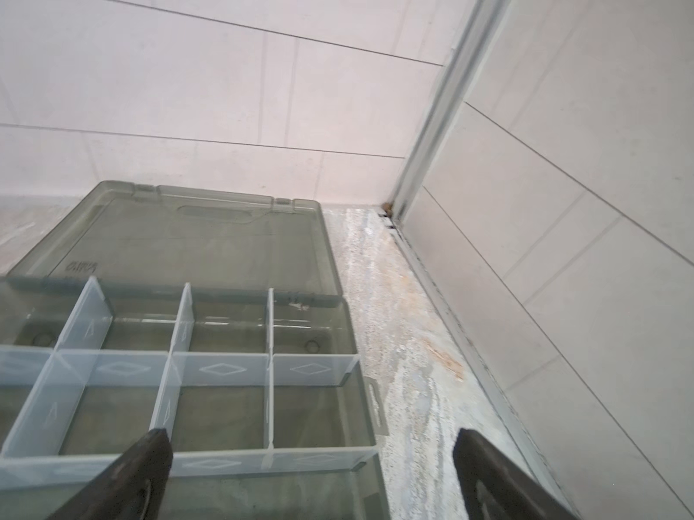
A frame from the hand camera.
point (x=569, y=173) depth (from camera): 32 cm
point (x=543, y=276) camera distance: 34 cm
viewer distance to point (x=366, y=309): 35 cm
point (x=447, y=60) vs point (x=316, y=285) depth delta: 8 cm
